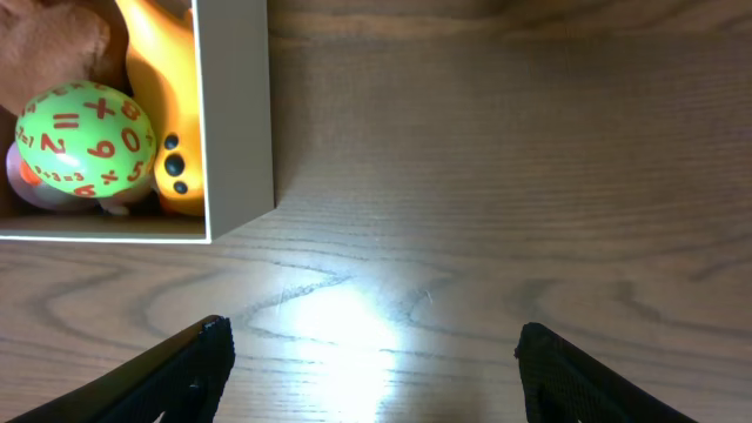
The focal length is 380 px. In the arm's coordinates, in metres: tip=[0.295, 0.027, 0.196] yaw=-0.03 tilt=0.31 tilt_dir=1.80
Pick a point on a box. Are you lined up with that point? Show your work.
Box: pixel (228, 21)
Going straight down, the gripper lands at: (395, 219)
Gap right in the picture ~ -0.098 m
Gap up in the picture ~ 0.126 m
Picture right, in the arm's axes = (cos(yaw), sin(yaw)) = (cos(-0.03), sin(-0.03)) = (1.000, -0.030)
Picture up, in the arm's axes = (-sin(yaw), cos(yaw)) = (0.030, 1.000)
Move = gap right * picture right + gap up * picture up = -0.098 * (1.000, -0.030) + 0.126 * (0.030, 1.000) = (-0.094, 0.129) m
Goal = tip + move = (0.295, 0.027) + (-0.094, 0.129) = (0.201, 0.156) m
Distance to move = sqrt((-0.094)**2 + 0.129**2) = 0.160 m
Lined up (within 0.02 m)? 0.160 >= 0.02, so no
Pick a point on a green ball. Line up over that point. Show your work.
Green ball: pixel (85, 134)
Going straight down, the gripper lands at: (395, 219)
Gap right in the picture ~ -0.159 m
Gap up in the picture ~ 0.059 m
Picture right, in the arm's axes = (cos(yaw), sin(yaw)) = (cos(-0.03), sin(-0.03)) = (1.000, -0.030)
Picture up, in the arm's axes = (-sin(yaw), cos(yaw)) = (0.030, 1.000)
Move = gap right * picture right + gap up * picture up = -0.159 * (1.000, -0.030) + 0.059 * (0.030, 1.000) = (-0.157, 0.064) m
Goal = tip + move = (0.295, 0.027) + (-0.157, 0.064) = (0.138, 0.091) m
Distance to move = sqrt((-0.157)**2 + 0.064**2) = 0.170 m
Lined up before the move (within 0.02 m)? 0.170 >= 0.02, so no
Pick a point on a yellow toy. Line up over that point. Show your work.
Yellow toy: pixel (160, 60)
Going straight down, the gripper lands at: (395, 219)
Gap right in the picture ~ -0.144 m
Gap up in the picture ~ 0.107 m
Picture right, in the arm's axes = (cos(yaw), sin(yaw)) = (cos(-0.03), sin(-0.03)) = (1.000, -0.030)
Picture up, in the arm's axes = (-sin(yaw), cos(yaw)) = (0.030, 1.000)
Move = gap right * picture right + gap up * picture up = -0.144 * (1.000, -0.030) + 0.107 * (0.030, 1.000) = (-0.141, 0.111) m
Goal = tip + move = (0.295, 0.027) + (-0.141, 0.111) = (0.154, 0.138) m
Distance to move = sqrt((-0.141)**2 + 0.111**2) = 0.179 m
Lined up before the move (within 0.02 m)? 0.179 >= 0.02, so no
